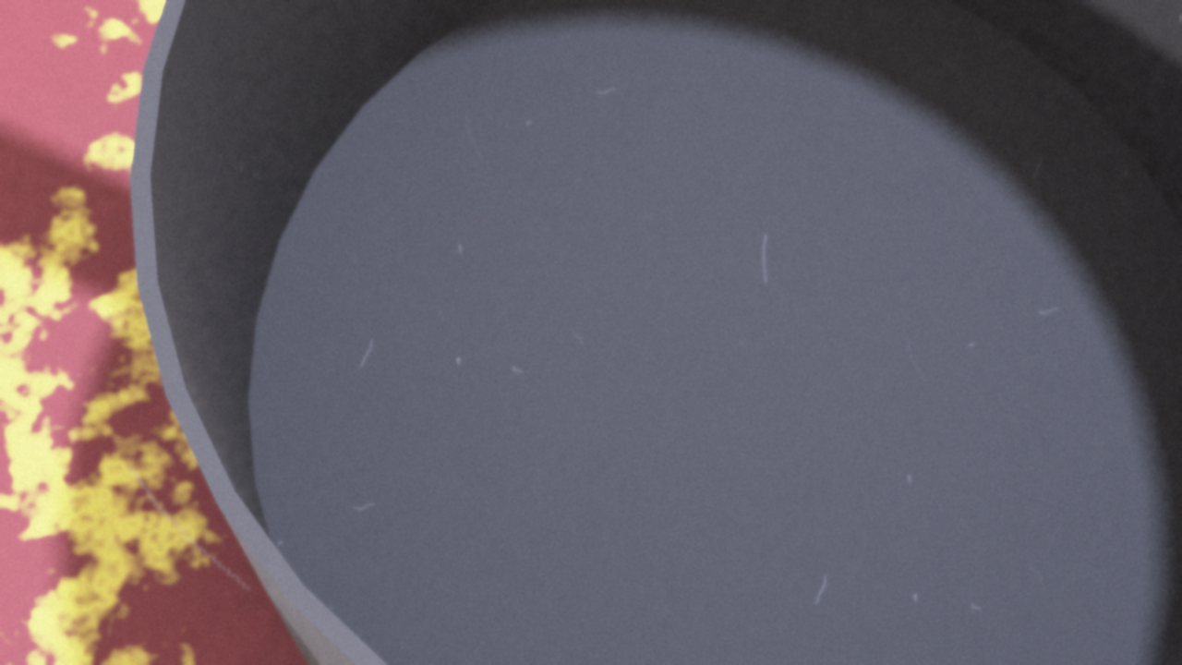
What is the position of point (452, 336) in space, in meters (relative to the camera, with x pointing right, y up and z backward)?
(-0.027, -0.001, -0.473)

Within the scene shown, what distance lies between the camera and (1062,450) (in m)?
0.469

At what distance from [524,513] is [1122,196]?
0.135 meters

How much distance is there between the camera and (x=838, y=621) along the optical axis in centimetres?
45.7

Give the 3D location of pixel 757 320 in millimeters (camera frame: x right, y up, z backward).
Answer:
(32, 2, -476)

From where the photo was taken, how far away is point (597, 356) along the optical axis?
0.473 metres

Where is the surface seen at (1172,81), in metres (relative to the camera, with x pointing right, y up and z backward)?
(0.109, 0.047, -0.461)

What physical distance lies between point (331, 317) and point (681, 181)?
0.242 ft

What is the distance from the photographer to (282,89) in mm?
441

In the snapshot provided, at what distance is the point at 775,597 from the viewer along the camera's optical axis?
458mm

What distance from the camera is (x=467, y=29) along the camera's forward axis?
49.4 cm

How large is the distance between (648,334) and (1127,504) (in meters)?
0.097

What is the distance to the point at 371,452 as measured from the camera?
46.5 cm

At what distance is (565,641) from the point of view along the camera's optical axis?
1.491 ft

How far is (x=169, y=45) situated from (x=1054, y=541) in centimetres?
19.6

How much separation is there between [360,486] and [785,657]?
86 mm

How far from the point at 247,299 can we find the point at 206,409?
0.079 m

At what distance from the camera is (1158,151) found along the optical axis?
480 mm
